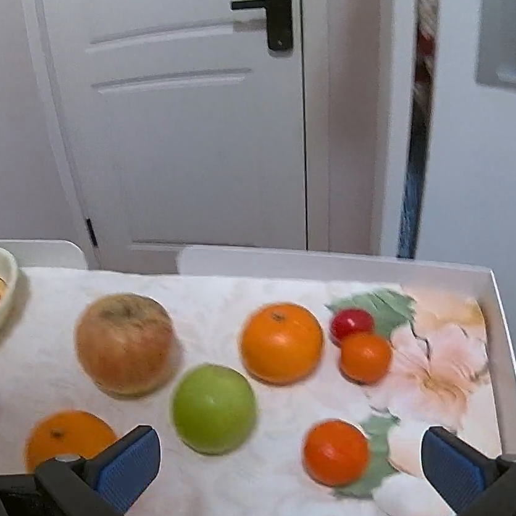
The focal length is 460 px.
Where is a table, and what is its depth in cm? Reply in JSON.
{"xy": [508, 339], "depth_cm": 29.7}
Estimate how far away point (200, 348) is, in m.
0.36
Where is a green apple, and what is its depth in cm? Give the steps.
Position in the image: (213, 408)
Endpoints: (214, 364), (214, 455)
Span in pixels = 455 - 364 = 91 px
True span ≈ 5.7 cm
Distance = focal length · true span / span in pixels = 460 · 5.7 / 91 = 28.8 cm
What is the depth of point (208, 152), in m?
1.27
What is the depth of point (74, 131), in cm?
126.8
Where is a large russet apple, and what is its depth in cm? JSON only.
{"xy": [125, 344], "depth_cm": 28.5}
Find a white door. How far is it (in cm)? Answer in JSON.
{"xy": [184, 99], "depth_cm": 116.3}
